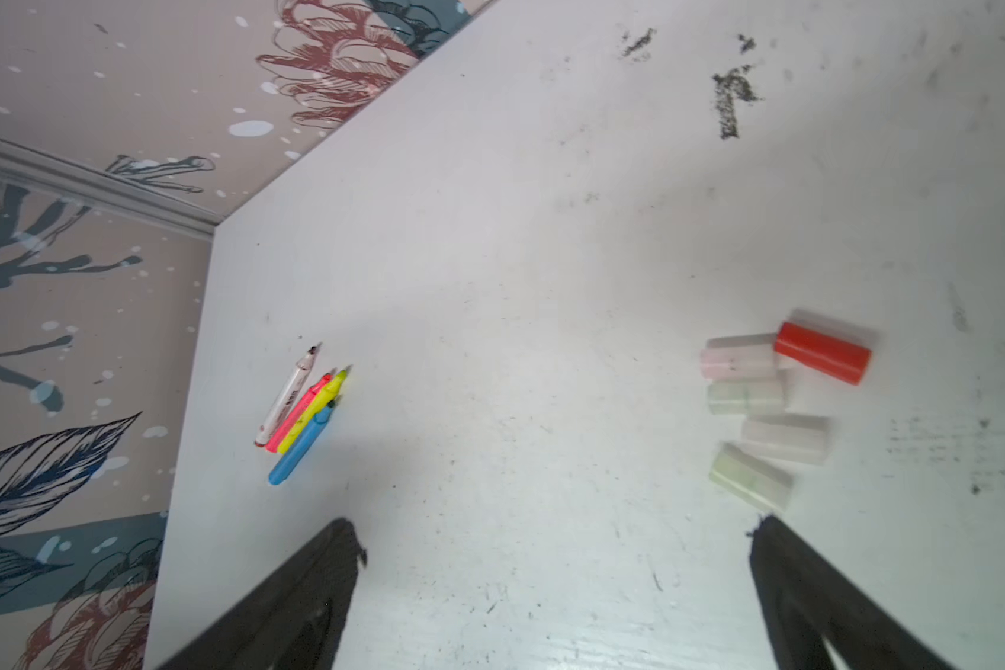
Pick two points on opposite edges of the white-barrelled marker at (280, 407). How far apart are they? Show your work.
Actual size ≈ 12.9 cm
Edges: (258, 447), (317, 344)
Size in pixels = √((317 − 258)² + (447 − 344)²) = 119 px
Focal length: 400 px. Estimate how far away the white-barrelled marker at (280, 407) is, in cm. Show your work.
Distance from the camera = focal length × actual size ÷ size in pixels = 400 × 12.9 ÷ 119 = 43.4 cm
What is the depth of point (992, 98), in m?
0.185
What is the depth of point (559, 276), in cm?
29.5
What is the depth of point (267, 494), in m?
0.446
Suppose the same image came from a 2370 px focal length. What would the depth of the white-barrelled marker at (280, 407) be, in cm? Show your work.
Distance from the camera = focal length × actual size ÷ size in pixels = 2370 × 12.9 ÷ 119 = 256.9 cm
